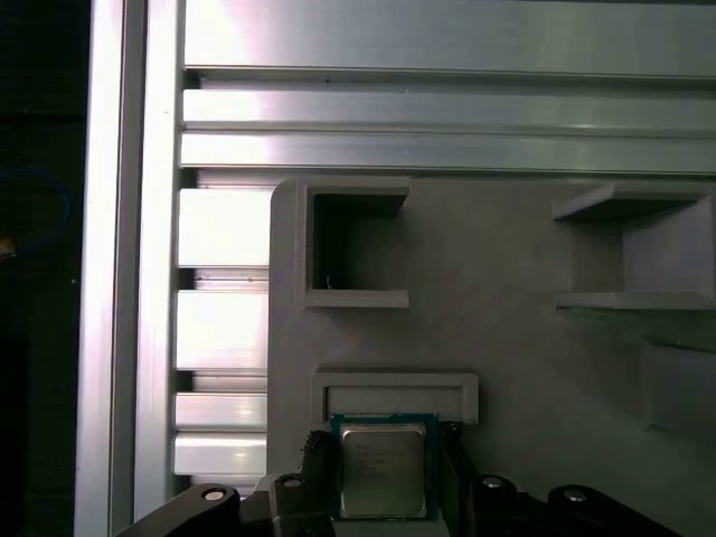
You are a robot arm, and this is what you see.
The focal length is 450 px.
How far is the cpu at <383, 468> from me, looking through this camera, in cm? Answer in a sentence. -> The distance from the camera to the cpu at <383, 468> is 14.7 cm.
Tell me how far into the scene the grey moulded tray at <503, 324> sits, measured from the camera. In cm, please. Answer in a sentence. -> Seen from the camera, the grey moulded tray at <503, 324> lies at a depth of 16.8 cm.
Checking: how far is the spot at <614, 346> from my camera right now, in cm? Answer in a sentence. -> In camera coordinates, the spot at <614, 346> has a depth of 16.8 cm.
